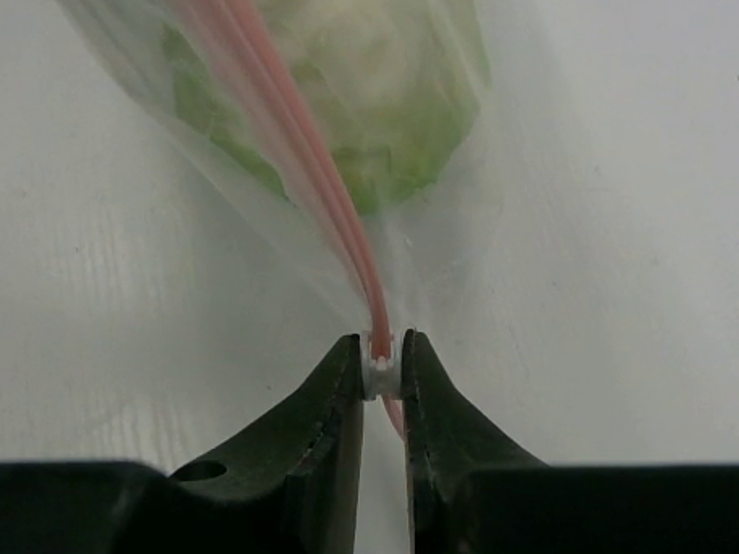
i need the depth for the spot at column 683, row 413
Answer in mm.
Around 236 millimetres.
If I'm looking through this camera, how far away is the spot at column 219, row 381? Answer in mm.
Around 245 millimetres.
Camera distance of the spot at column 188, row 188? Answer in mm.
Around 271 millimetres.
Along the viewing direction, how far away is the spot at column 734, row 455? Answer in mm.
Around 224 millimetres.
